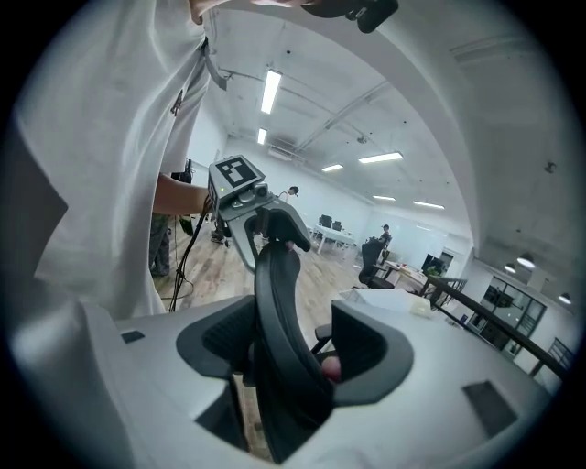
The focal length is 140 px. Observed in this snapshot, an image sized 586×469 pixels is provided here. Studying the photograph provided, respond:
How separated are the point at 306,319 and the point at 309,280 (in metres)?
0.92

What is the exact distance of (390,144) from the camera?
9.091 feet

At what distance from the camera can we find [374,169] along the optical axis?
4486 mm

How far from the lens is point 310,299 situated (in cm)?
182.1

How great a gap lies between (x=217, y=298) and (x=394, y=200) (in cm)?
714.6

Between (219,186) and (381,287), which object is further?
(381,287)

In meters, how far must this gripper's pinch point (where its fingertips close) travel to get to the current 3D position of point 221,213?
0.16

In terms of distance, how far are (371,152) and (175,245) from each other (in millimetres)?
5329

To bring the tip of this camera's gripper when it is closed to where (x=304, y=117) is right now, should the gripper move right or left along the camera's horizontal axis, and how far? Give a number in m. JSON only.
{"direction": "right", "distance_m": 0.274}

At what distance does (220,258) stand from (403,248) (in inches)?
247.63

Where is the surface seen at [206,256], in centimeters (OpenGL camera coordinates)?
(-134.6, -35.7, -191.4)

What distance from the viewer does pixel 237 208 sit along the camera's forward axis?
0.20 meters

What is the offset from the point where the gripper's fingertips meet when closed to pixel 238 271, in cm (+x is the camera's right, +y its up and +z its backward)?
(-79.4, -50.9, -178.2)

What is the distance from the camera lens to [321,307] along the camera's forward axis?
5.654ft

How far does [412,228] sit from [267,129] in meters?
6.55

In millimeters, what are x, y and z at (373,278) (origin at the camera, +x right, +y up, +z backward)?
(1265, -721, -1975)

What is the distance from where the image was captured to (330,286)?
7.766ft

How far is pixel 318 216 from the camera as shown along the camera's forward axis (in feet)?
19.27

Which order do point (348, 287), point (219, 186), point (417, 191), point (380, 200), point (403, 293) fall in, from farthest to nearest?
point (380, 200)
point (417, 191)
point (348, 287)
point (403, 293)
point (219, 186)

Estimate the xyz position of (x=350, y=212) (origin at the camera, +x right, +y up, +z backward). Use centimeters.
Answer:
(261.6, 96.7, -611.2)

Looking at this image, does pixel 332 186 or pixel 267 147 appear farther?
pixel 332 186

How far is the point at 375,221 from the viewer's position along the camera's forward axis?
6.10m

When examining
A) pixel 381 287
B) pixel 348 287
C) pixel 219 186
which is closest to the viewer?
pixel 219 186

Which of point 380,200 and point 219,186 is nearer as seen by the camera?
point 219,186

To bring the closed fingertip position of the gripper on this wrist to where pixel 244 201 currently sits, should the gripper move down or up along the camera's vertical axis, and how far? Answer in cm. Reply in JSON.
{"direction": "up", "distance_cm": 10.3}

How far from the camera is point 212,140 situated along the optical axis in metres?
3.34

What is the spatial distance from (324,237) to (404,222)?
4.02 metres
